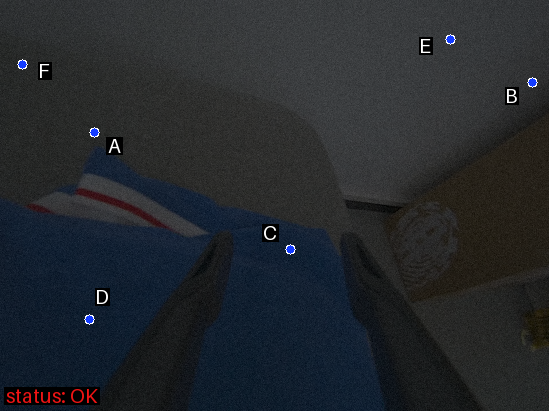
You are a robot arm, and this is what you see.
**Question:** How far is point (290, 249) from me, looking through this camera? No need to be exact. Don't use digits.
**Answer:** Nineteen centimetres

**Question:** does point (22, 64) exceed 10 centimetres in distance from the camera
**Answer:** Yes

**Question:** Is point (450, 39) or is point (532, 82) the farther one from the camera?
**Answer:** Point (532, 82)

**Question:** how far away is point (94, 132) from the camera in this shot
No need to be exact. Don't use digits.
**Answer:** Twenty-two centimetres

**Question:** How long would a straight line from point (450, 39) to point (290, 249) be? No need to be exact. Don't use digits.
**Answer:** Forty-two centimetres

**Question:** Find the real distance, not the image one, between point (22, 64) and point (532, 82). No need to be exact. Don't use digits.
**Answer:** Seventy-two centimetres

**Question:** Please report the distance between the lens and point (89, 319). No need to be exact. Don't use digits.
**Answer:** Twelve centimetres

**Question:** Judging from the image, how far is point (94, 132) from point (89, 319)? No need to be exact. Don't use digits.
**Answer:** Fifteen centimetres

